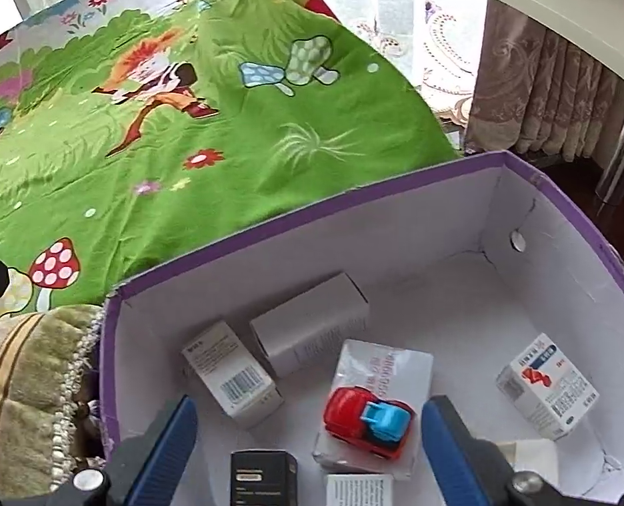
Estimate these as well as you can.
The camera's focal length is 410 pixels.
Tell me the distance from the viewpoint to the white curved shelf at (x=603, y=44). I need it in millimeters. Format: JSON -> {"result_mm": 221}
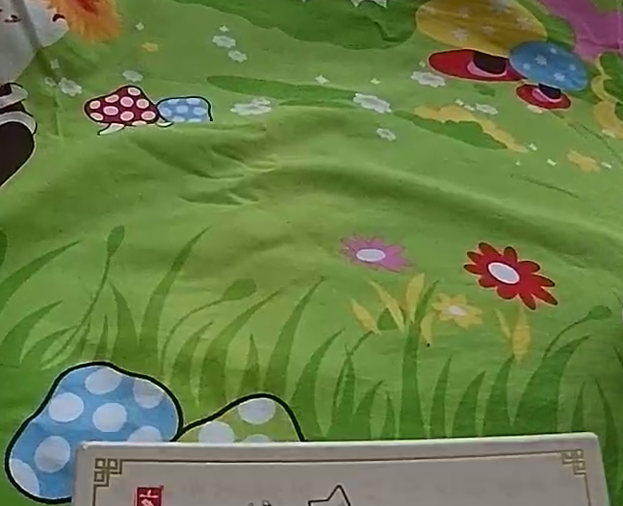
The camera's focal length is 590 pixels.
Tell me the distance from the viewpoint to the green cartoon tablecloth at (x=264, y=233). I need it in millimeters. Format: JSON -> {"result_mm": 235}
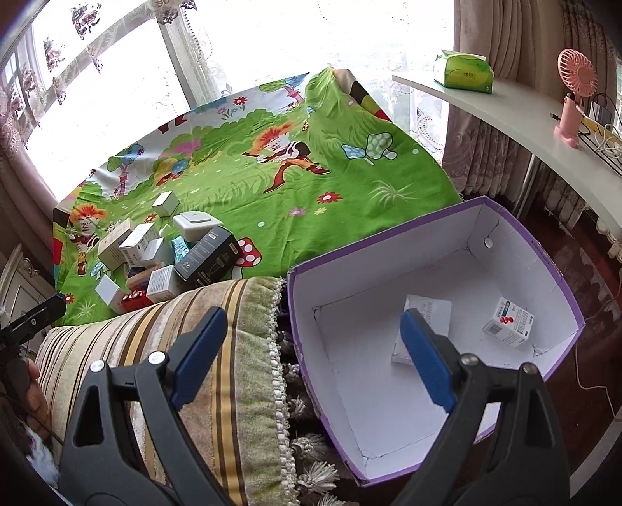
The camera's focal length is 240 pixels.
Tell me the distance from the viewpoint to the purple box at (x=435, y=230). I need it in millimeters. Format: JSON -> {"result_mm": 298}
